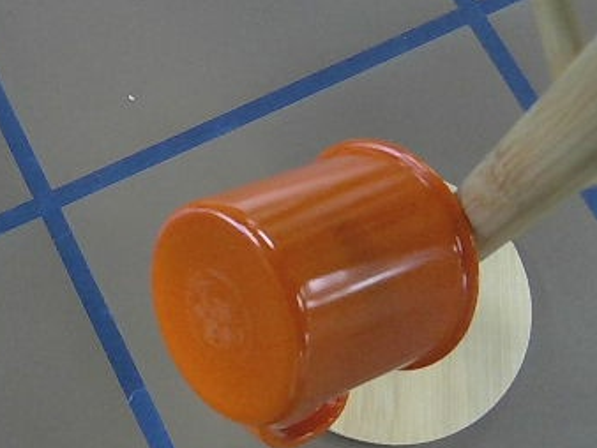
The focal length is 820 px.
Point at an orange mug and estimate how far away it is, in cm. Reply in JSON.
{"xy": [313, 279], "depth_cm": 20.8}
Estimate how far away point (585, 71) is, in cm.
15.9
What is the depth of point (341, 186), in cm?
22.8
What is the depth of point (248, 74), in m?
0.41
